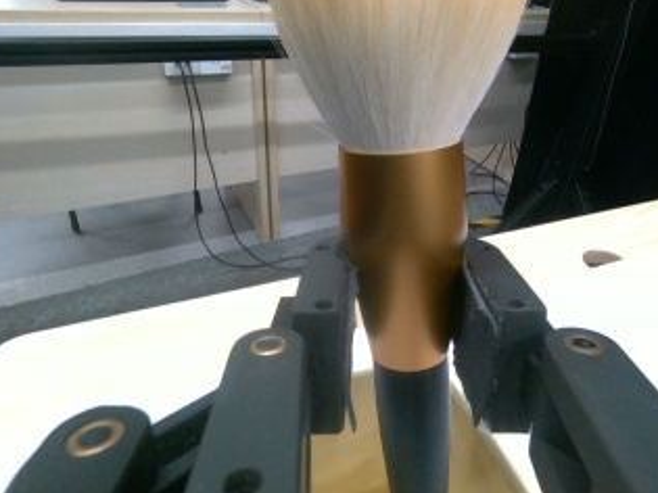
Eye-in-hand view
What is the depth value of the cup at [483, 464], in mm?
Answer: around 150 mm
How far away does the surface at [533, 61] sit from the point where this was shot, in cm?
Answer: around 165.4 cm
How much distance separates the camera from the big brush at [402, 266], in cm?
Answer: around 8.7 cm
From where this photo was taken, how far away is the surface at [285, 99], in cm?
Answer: around 139.6 cm
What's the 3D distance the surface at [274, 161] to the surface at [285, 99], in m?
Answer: around 0.203 m
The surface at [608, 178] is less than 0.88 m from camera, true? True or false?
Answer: false
